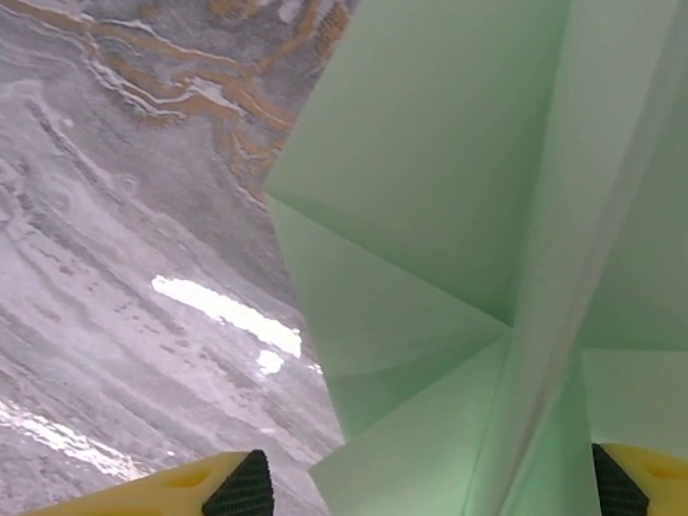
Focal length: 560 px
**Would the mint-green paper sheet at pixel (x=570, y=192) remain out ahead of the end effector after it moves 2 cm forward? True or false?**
true

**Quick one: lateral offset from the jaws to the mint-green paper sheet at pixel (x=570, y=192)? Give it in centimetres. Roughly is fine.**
3 to the right

